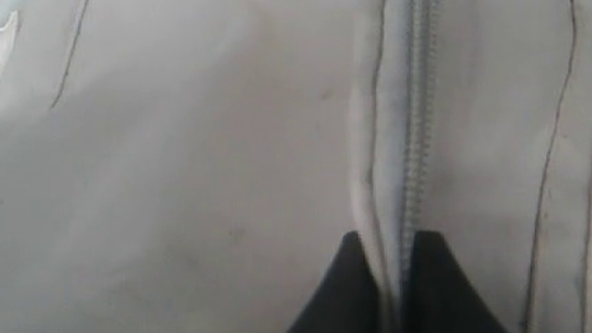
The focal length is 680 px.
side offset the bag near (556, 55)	Right 4.5 centimetres.
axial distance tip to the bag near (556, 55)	7.4 centimetres.
